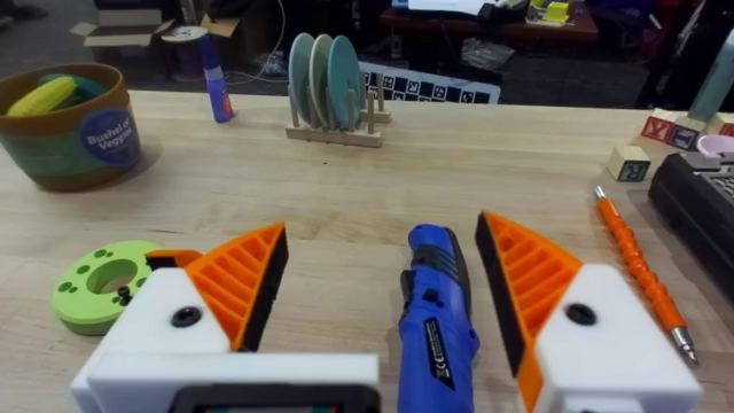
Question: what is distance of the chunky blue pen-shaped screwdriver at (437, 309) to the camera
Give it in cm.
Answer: 30.0 cm

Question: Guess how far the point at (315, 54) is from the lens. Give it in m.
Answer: 0.505 m

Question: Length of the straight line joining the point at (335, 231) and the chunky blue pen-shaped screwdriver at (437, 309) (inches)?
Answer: 6.1 in

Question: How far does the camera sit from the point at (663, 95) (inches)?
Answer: 86.7 in

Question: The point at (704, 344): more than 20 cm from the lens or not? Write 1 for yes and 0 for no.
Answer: 1

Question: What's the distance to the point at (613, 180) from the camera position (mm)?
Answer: 496 mm

